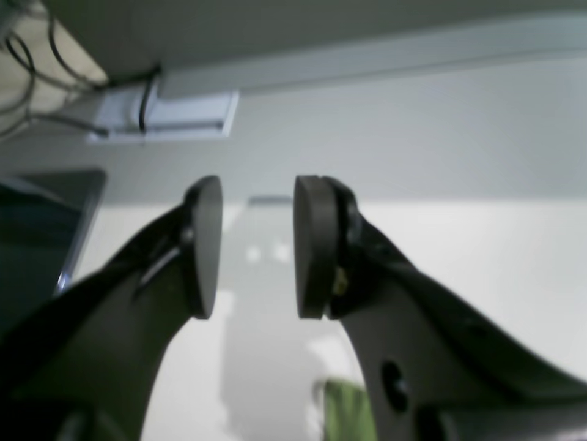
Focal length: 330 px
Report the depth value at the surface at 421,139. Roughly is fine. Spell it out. thirty-five centimetres
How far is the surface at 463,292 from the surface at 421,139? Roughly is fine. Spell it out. sixteen centimetres
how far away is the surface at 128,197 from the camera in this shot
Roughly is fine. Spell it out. forty-two centimetres
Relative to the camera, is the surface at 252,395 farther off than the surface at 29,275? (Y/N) N
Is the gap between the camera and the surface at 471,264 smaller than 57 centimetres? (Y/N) Y
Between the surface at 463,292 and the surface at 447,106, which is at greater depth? the surface at 447,106
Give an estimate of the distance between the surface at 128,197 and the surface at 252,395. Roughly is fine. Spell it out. twenty-nine centimetres
